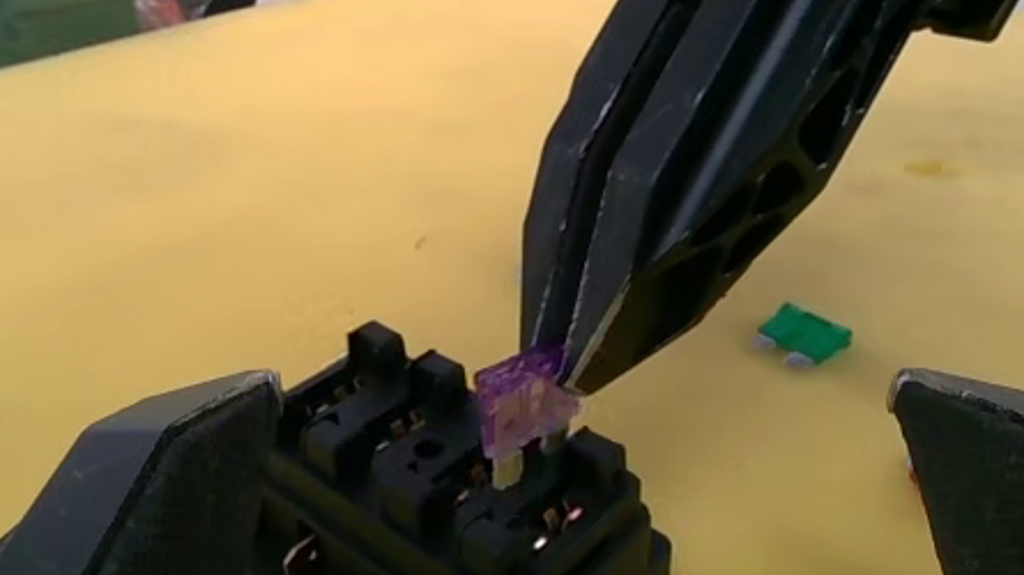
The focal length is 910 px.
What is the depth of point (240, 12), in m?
0.52
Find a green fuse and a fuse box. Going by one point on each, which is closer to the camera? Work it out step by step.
Green fuse: at (806, 334), depth ≈ 21.4 cm
Fuse box: at (447, 560), depth ≈ 12.6 cm
Depths: 12.6 < 21.4
Answer: fuse box
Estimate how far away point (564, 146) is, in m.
0.12
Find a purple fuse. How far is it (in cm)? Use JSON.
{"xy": [528, 405], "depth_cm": 12.3}
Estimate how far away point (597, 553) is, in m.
0.13
